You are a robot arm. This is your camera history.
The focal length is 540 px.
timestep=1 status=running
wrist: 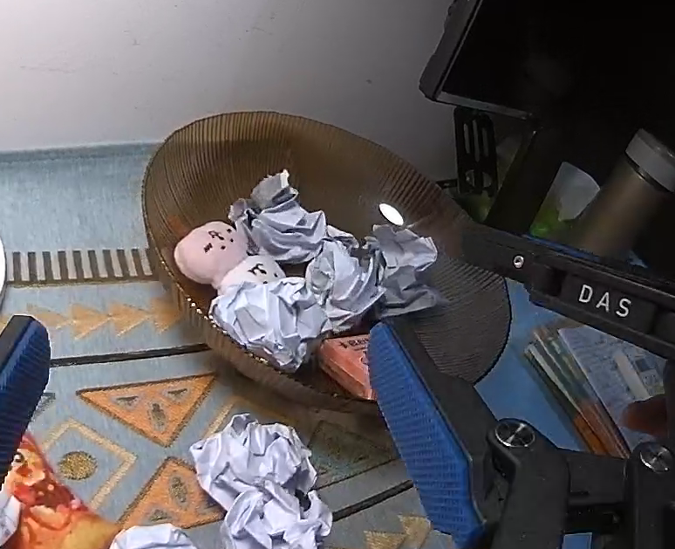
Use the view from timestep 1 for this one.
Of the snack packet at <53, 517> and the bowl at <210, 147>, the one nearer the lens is the snack packet.
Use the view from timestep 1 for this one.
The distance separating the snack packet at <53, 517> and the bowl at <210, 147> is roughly 291 mm.
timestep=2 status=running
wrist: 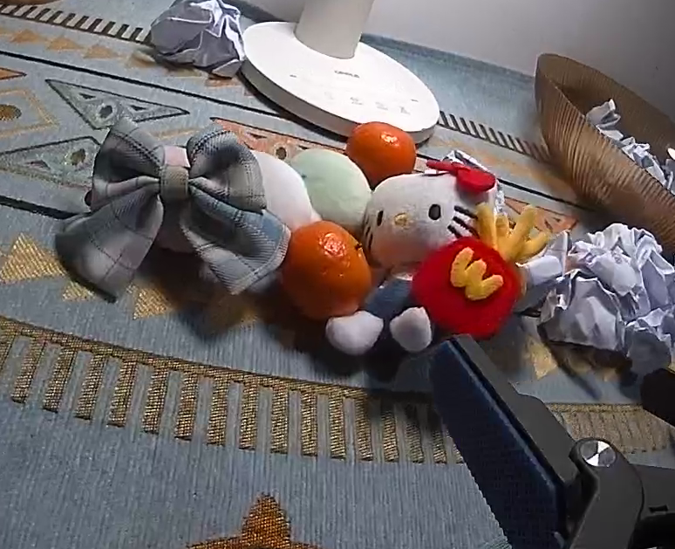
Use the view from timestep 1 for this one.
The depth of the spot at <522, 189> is 484 mm.
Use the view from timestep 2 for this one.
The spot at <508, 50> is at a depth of 486 mm.
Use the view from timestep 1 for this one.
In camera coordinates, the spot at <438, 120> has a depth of 550 mm.
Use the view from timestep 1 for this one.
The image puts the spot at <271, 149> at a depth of 443 mm.
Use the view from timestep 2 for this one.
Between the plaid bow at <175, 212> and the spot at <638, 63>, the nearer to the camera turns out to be the plaid bow at <175, 212>.
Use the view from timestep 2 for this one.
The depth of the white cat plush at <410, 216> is 209 mm.
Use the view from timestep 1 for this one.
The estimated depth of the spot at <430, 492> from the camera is 91 mm.
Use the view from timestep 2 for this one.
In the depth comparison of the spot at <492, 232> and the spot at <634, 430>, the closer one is the spot at <492, 232>.
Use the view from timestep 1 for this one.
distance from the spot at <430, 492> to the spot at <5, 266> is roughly 284 mm
